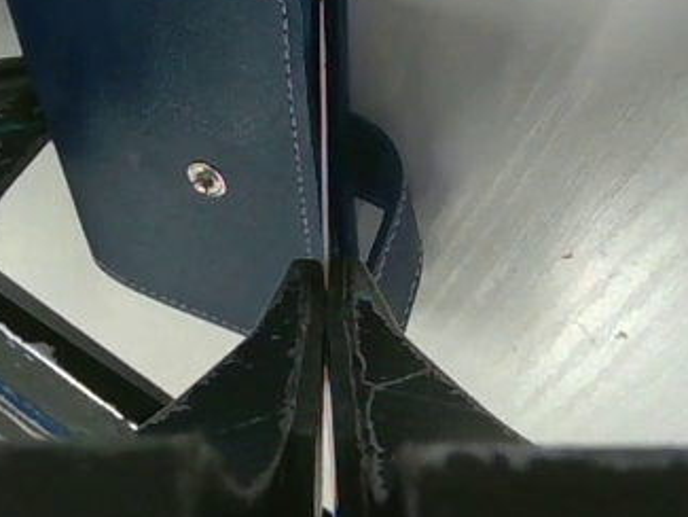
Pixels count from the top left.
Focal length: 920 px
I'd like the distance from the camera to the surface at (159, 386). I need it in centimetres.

32.7 cm

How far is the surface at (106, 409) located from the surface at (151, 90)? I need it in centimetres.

21.6 cm

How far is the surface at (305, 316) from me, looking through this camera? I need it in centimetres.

11.6 cm

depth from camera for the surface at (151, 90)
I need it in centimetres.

17.5 cm

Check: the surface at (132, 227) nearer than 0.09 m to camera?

no

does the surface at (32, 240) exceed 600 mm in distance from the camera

no

